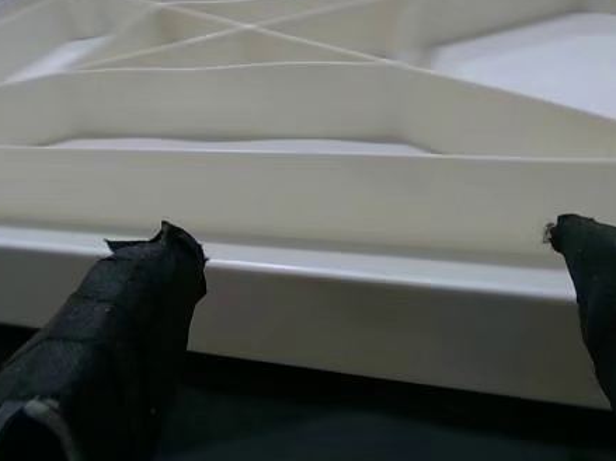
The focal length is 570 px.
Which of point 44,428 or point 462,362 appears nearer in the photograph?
point 44,428

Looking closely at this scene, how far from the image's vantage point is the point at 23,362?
0.217 ft

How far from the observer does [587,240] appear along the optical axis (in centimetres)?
9.0

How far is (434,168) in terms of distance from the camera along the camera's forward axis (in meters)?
0.122

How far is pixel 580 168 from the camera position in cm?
11.1

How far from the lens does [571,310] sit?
0.314ft

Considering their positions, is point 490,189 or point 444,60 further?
point 444,60

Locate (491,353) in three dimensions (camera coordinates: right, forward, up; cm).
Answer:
(3.7, 11.3, -2.5)

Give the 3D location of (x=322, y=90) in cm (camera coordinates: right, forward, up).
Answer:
(0.5, 18.7, 4.7)

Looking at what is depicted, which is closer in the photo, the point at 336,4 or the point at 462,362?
the point at 462,362

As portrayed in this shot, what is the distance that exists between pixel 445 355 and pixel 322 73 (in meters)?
0.105

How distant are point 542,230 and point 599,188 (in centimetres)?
1.5

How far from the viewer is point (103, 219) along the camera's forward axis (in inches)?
6.31

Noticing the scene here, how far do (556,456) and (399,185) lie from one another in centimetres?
6.5

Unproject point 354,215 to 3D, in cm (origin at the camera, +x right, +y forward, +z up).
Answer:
(1.1, 13.6, 0.4)

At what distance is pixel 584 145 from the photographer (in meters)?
0.145

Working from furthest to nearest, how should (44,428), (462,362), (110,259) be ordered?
1. (462,362)
2. (110,259)
3. (44,428)

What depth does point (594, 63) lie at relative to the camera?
0.216m

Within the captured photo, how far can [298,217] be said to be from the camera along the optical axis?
142mm

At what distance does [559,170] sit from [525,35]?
16.3 cm

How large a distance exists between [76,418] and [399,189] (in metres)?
0.084

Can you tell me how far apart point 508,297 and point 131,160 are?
0.097 metres

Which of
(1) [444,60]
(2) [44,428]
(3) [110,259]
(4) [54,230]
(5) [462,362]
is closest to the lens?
(2) [44,428]
